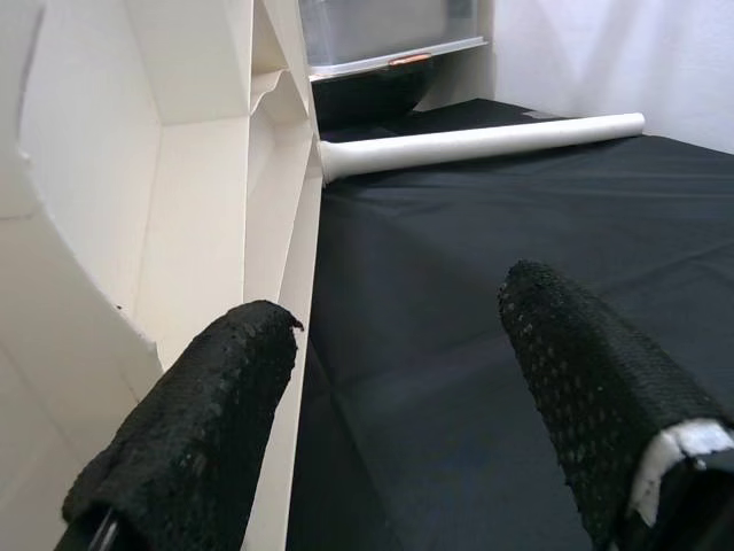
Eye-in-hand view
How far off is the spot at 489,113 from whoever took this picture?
That's 740 millimetres.
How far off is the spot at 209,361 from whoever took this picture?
That's 71 millimetres.
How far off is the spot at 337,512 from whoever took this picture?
That's 188 millimetres.
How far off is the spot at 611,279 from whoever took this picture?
That's 305 millimetres.
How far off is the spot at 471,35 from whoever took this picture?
That's 764 millimetres.
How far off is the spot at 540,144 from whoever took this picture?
That's 542 millimetres.
